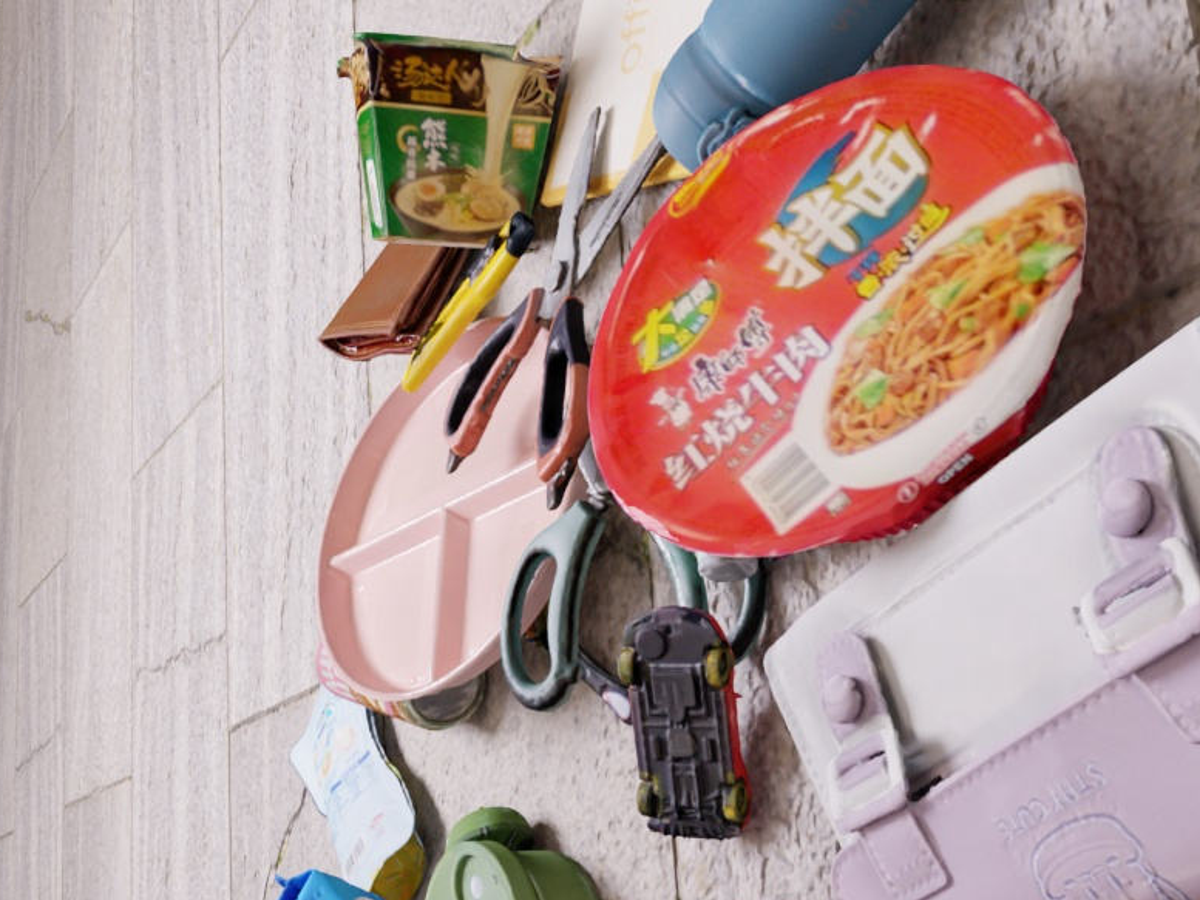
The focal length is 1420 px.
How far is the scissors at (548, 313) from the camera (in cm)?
72.0
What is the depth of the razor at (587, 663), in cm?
73.8
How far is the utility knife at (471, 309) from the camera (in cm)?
78.9
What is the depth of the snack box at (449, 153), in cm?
79.4
